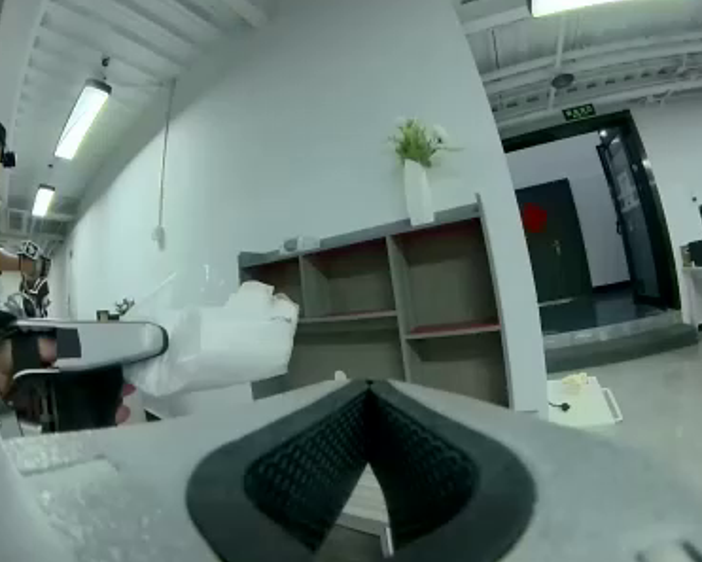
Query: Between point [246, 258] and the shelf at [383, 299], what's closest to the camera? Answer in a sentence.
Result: The shelf at [383, 299] sits closer.
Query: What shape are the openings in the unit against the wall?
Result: The openings are roughly rectangular.
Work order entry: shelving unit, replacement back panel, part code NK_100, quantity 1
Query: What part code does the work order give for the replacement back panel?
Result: NK_100
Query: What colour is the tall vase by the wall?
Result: White
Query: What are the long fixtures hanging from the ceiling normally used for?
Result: They are normally used to light the room.
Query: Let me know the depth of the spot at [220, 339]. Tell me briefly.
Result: 20.5 centimetres from the camera.
